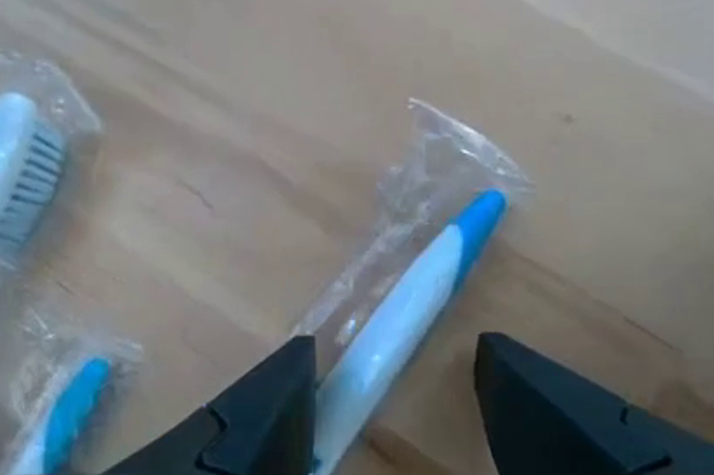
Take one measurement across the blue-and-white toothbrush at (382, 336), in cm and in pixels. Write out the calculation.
Real span ≈ 1.0 cm
Opposite edges: (365, 324), (410, 355)
Span in the image = √((410 − 365)² + (355 − 324)²) = 55 px
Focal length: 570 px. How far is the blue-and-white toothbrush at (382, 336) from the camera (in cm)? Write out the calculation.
Distance = focal length × real span / span in the image = 570 × 1.0 / 55 = 10.4 cm
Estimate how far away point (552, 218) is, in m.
0.113
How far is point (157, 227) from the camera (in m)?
0.121
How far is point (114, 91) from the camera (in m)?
0.126
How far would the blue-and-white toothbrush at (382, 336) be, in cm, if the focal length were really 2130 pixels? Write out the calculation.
Distance = focal length × real span / span in the image = 2130 × 1.0 / 55 = 38.7 cm
